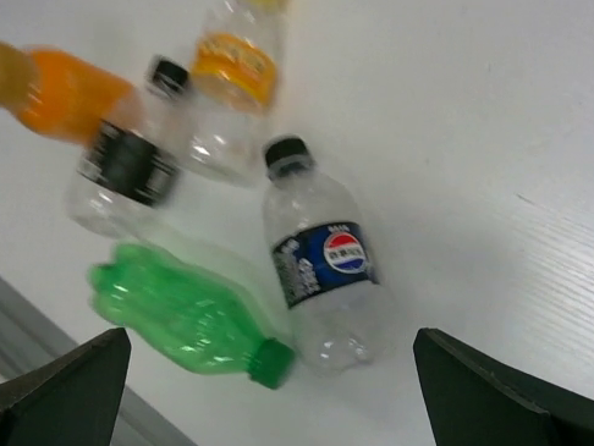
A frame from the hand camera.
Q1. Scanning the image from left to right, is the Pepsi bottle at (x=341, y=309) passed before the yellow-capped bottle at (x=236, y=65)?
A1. No

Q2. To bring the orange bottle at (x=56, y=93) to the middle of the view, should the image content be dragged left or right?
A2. Right

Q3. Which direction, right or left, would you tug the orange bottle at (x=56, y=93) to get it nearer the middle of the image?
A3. Right

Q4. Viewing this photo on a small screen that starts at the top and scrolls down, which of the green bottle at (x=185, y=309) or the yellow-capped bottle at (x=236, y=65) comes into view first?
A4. The yellow-capped bottle

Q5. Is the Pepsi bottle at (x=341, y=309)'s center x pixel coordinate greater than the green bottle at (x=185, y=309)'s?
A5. Yes

